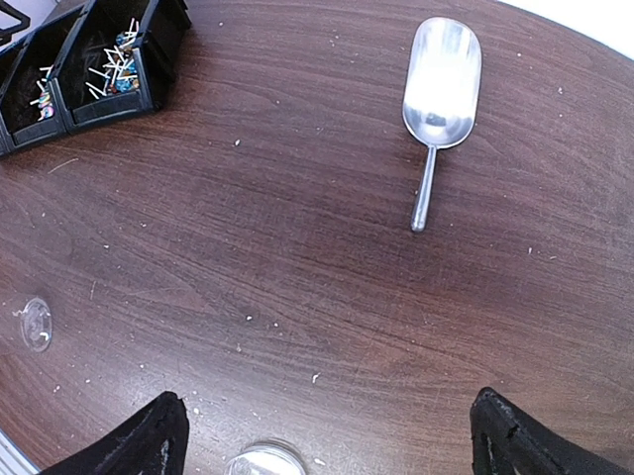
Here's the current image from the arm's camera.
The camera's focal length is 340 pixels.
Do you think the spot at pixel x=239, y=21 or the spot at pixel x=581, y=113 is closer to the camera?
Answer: spot at pixel x=581, y=113
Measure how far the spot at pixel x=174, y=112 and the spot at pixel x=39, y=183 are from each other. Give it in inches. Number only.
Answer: 8.1
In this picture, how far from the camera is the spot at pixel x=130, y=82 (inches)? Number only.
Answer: 11.9
